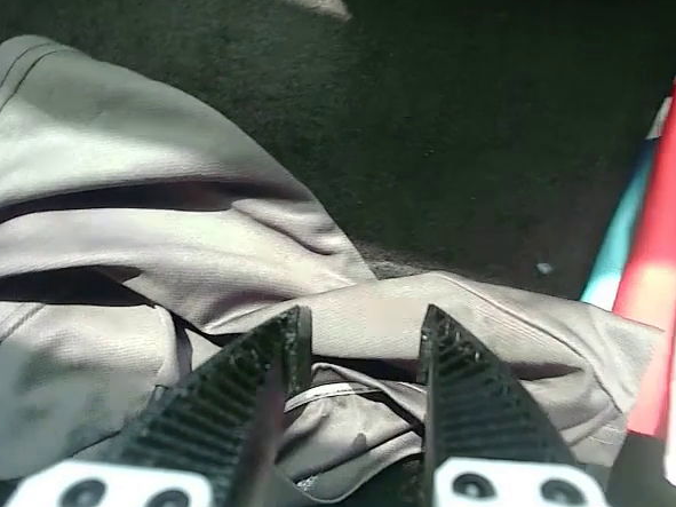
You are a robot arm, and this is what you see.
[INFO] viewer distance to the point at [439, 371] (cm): 11
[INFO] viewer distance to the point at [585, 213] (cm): 26
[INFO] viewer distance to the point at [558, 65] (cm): 27
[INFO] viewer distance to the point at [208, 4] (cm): 26
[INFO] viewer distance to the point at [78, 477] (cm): 8
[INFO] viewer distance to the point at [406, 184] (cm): 26
